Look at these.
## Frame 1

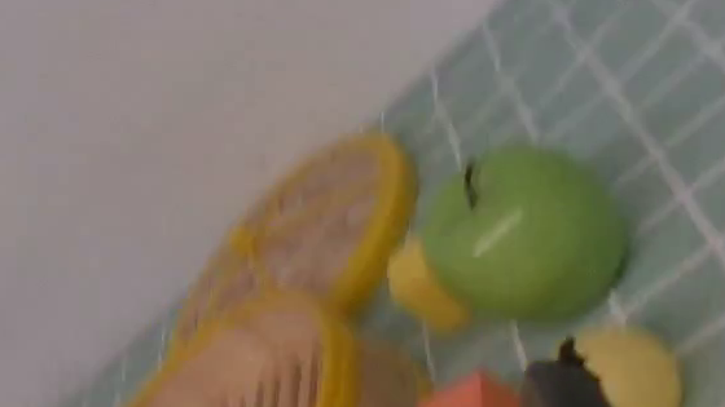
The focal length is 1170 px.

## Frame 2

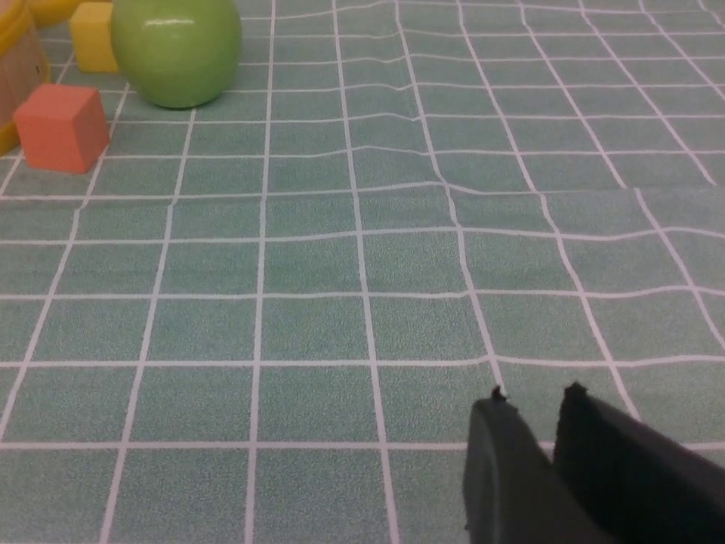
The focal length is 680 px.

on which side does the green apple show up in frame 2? left
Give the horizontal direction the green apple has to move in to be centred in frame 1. left
